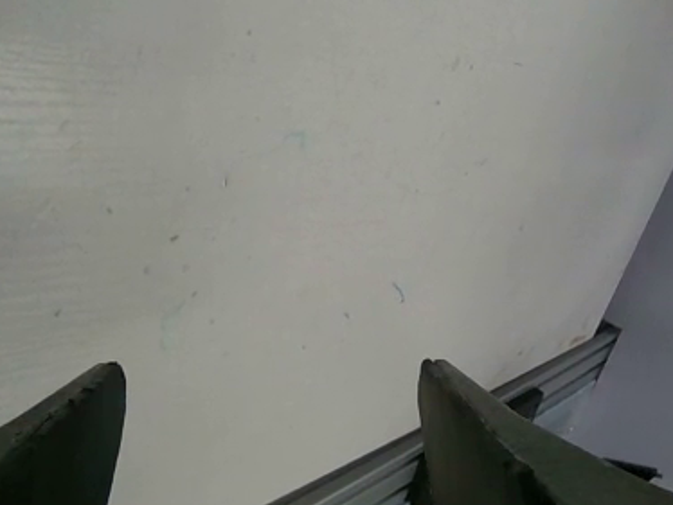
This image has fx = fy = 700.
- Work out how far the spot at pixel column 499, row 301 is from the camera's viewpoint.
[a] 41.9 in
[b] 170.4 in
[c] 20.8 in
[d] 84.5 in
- c
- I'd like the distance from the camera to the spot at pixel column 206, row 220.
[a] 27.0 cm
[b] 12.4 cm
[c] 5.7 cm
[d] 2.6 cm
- a
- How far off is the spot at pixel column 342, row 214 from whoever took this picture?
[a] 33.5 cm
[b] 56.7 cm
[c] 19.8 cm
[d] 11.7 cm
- a
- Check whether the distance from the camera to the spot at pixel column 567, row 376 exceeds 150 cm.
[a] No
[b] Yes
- a
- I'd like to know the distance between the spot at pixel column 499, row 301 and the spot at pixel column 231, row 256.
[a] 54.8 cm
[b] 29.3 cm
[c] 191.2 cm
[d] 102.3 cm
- b
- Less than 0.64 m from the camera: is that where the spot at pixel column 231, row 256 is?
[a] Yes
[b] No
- a
